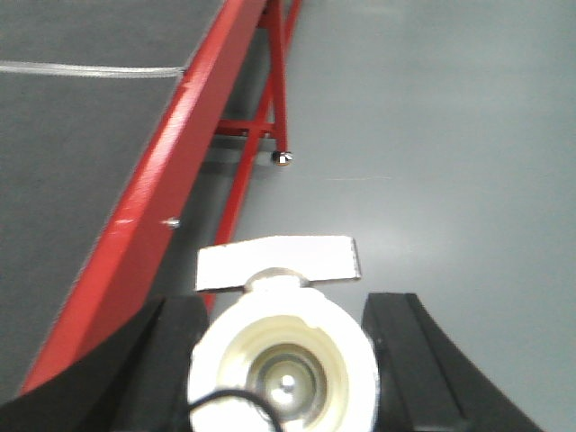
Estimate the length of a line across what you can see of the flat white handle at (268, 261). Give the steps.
Actual size ≈ 8.3 cm
Edge pixels: (197, 268), (357, 254)
Size in pixels = √((357 − 197)² + (268 − 254)²) = 161 px
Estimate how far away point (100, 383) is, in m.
0.085
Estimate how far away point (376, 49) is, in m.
2.124
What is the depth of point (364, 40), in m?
2.184
